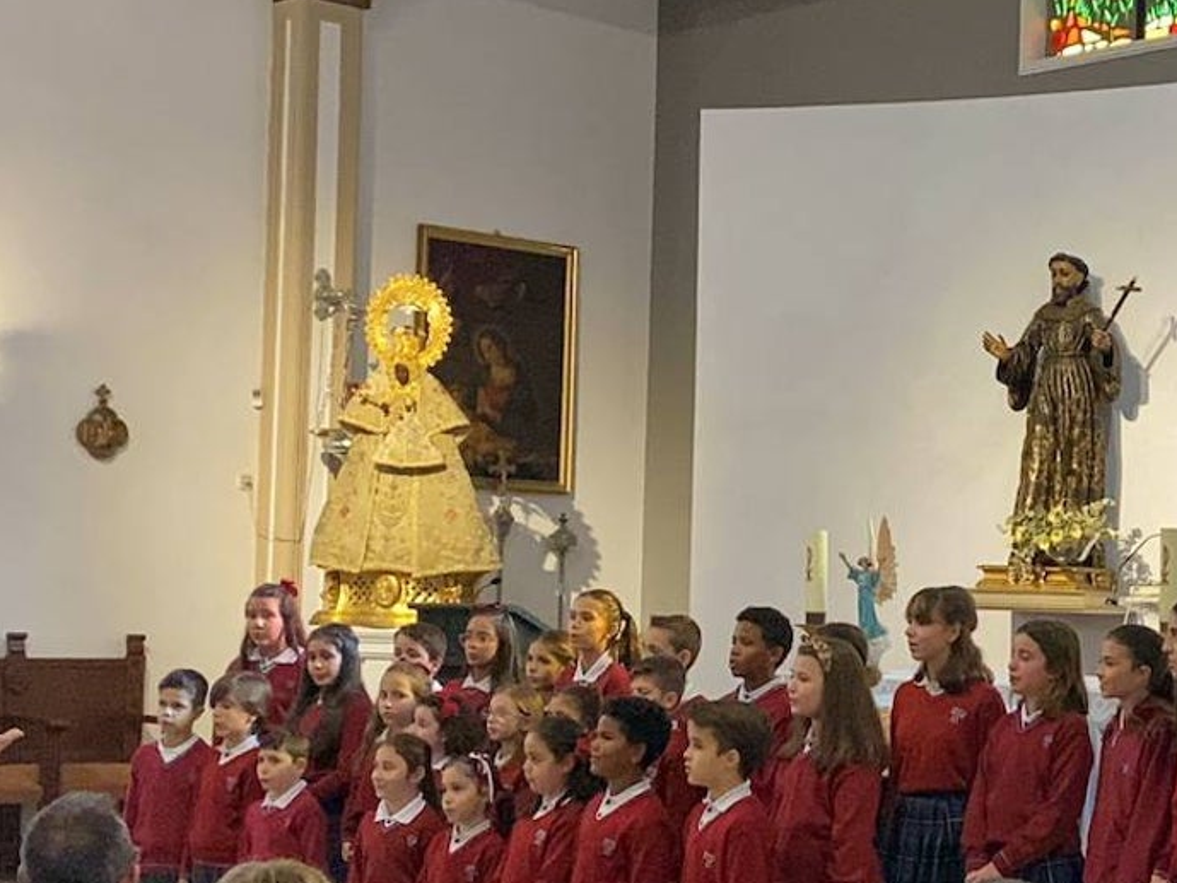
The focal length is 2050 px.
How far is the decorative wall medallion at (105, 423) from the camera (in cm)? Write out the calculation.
Endpoints: (104, 383), (104, 463)
Physical size: about 41.5 cm
Size in pixels = 463 - 383 = 80 px
Depth = focal length * physical size / size in pixels = 2050 * 41.5 / 80 = 1063.4 cm
